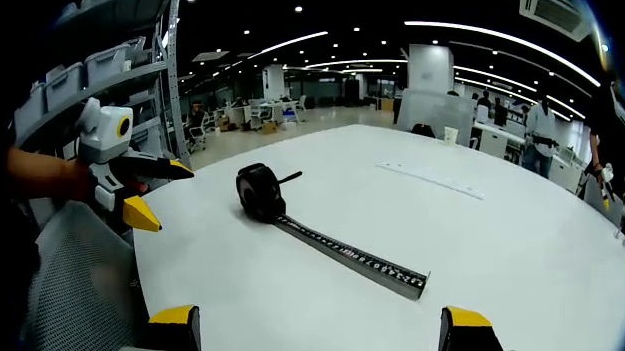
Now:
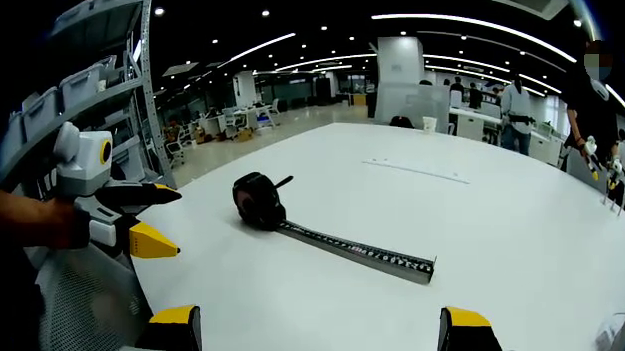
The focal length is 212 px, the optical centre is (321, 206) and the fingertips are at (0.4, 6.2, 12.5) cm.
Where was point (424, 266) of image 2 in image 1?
[416, 280]
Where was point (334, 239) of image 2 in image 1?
[328, 239]
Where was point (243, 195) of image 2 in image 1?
[245, 184]
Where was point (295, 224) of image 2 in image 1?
[293, 220]
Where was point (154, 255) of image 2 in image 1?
[140, 227]
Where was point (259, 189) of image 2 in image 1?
[260, 180]
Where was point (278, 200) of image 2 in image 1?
[279, 193]
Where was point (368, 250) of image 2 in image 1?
[360, 255]
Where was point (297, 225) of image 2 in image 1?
[294, 221]
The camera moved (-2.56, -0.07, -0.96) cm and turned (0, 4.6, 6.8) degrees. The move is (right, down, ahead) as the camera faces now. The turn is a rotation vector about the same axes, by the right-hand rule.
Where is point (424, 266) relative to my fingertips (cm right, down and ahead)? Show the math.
Match in image 1: (416, 280)
Lens distortion: large, but it mostly cancels out here
Without the rotation = (416, 280) rotated by (0, -4.6, -6.8) degrees = (404, 267)
Shift in x = 404 - 424 = -20 px
Pixels from centre = 404 - 321 = 83 px
Depth = (focal length * move right - pixels from centre * move ahead) / shift = (212 * (-2.56) - 83 * (-0.96)) / (-20) = (-542.72 - (-79.68)) / (-20) = -463.04 / (-20) = 23.2 cm
Right of the camera: about 12.8 cm
Down from the camera: about 7.3 cm
From the fingertips = (right, down, depth) - fingertips = (12.8, 7.3, 23.2) - (0.4, 6.2, 12.5) = (12.4, 1.1, 10.7) cm
Would closing now pinch that exact spot? no
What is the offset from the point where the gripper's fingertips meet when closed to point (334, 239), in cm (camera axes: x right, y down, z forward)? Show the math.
Match in image 1: (328, 239)
Lens distortion: small
Without the rotation = (328, 239) rotated by (0, -4.6, -6.8) degrees = (315, 239)
Shift in x = 315 - 334 = -19 px
Pixels from centre = 315 - 321 = -6 px
Depth = (focal length * move right - pixels from centre * move ahead) / shift = (212 * (-2.56) - (-6) * (-0.96)) / (-19) = (-542.72 - 5.76) / (-19) = -548.48 / (-19) = 28.9 cm
Right of the camera = (x - centre x) * depth / focal length = (334 - 321) * 28.9 / 212 = 1.8 cm
Down from the camera = (y - centre y) * depth / focal length = (239 - 206) * 28.9 / 212 = 4.5 cm
From the fingertips = (right, down, depth) - fingertips = (1.8, 4.5, 28.9) - (0.4, 6.2, 12.5) = (1.4, -1.7, 16.4) cm
Would closing now pinch that exact spot? no
